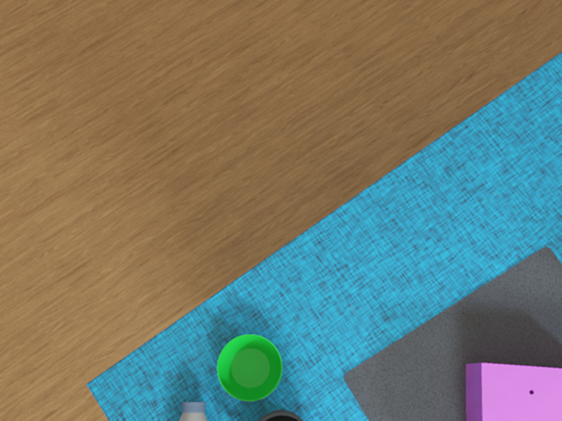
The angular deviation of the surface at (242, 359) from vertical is 90 degrees.
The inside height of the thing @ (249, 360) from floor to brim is 0.028 m.
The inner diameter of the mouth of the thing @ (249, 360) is 0.082 m.
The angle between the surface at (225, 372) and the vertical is 33 degrees.
